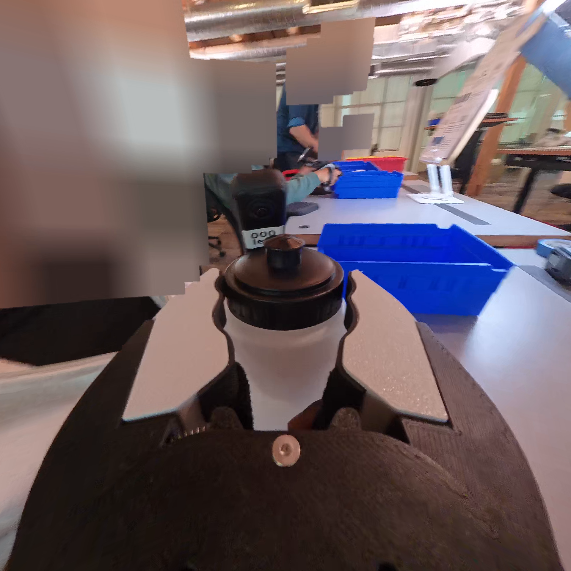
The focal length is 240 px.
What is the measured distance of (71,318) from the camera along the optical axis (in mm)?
210

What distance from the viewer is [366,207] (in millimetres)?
974

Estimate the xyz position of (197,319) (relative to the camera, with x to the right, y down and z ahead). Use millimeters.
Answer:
(-33, 13, 90)

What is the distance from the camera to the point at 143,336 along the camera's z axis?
8.2 centimetres

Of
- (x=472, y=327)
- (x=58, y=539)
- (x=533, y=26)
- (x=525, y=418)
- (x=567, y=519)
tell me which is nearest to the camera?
(x=58, y=539)

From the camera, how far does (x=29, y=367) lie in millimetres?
164

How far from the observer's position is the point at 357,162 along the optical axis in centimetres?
153.0

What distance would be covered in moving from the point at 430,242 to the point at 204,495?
60.6 centimetres

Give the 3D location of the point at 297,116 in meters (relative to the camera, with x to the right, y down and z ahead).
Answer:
(0.074, -1.064, 1.507)

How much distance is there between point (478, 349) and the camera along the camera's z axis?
1.120 feet

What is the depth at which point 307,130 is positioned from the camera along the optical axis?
4.945ft

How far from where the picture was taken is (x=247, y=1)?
335.7 cm

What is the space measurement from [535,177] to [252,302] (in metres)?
3.49

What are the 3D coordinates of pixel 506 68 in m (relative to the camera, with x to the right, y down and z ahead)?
(0.674, -0.662, 0.732)

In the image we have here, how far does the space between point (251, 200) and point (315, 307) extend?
0.390 feet

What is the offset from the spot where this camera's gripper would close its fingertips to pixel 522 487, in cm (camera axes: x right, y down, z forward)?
(5.0, 4.9, -9.6)

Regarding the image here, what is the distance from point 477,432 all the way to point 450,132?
1.20 meters

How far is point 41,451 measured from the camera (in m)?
0.15

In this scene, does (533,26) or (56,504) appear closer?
(56,504)

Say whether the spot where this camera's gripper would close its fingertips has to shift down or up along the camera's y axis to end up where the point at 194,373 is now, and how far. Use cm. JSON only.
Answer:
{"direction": "down", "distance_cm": 3.4}

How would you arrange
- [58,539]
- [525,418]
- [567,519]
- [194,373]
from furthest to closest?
[525,418], [567,519], [194,373], [58,539]

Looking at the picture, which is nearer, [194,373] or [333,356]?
[194,373]

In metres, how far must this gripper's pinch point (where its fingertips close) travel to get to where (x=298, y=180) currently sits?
0.93

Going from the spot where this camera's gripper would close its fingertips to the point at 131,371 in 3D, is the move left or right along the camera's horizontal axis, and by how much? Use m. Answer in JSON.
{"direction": "left", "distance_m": 0.043}

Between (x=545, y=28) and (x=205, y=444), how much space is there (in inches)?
44.86

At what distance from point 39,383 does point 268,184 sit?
20.8cm

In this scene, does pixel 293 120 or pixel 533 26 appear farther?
pixel 293 120
